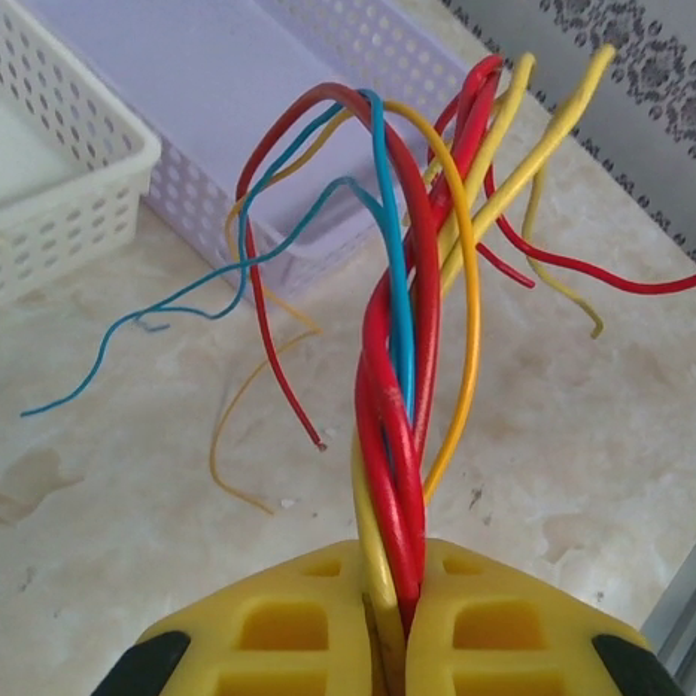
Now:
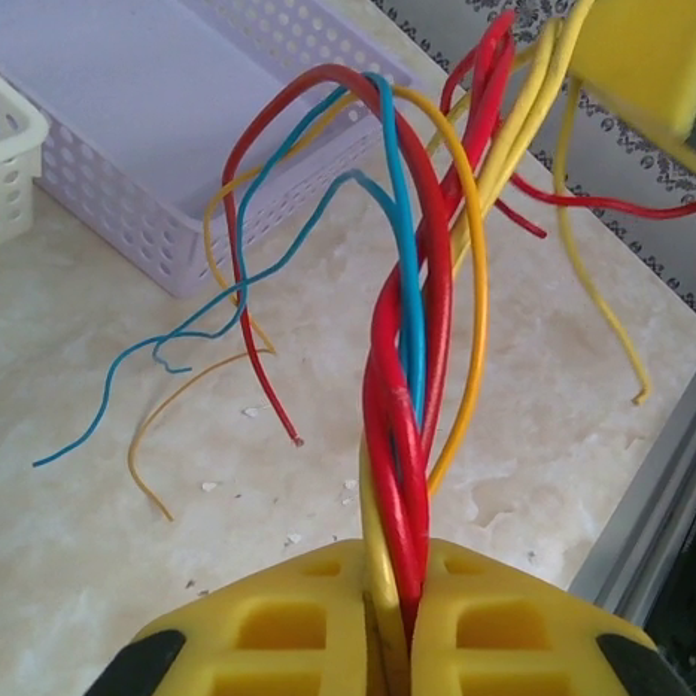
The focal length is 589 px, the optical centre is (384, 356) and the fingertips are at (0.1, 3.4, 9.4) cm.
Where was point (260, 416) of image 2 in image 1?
[337, 437]
